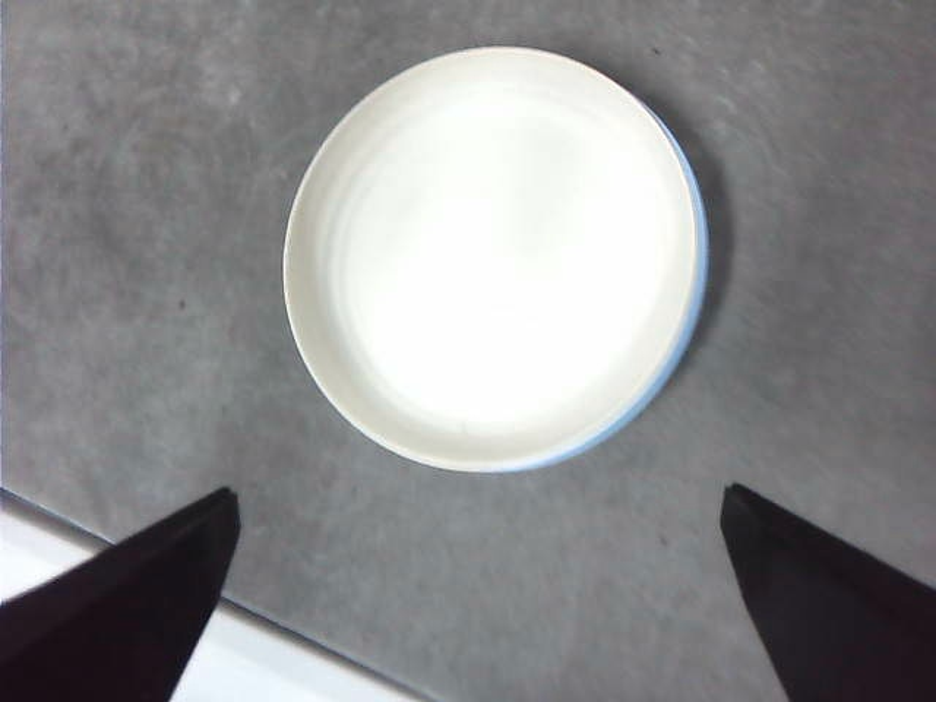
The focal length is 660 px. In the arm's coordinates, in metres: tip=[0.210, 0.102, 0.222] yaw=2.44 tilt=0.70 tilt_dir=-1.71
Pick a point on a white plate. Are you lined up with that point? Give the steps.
White plate: at (495, 255)
Spot straight below the gripper: (655, 498)
Error right in the image ≈ -0.075 m
Error up in the image ≈ 0.123 m
Image right, in the arm's axes = (cos(yaw), sin(yaw)) = (cos(2.44), sin(2.44)) = (-0.764, 0.645)
Image up, in the arm's axes = (-sin(yaw), cos(yaw)) = (-0.645, -0.764)
Move = error right * image right + error up * image up = -0.075 * (-0.764, 0.645) + 0.123 * (-0.645, -0.764) = (-0.022, -0.142) m
New position = tip + move = (0.210, 0.102) + (-0.022, -0.142) = (0.188, -0.040) m
Distance to move = sqrt((-0.022)^2 + (-0.142)^2) = 0.144 m
Lined up (within 0.02 m)? 0.144 >= 0.02, so no
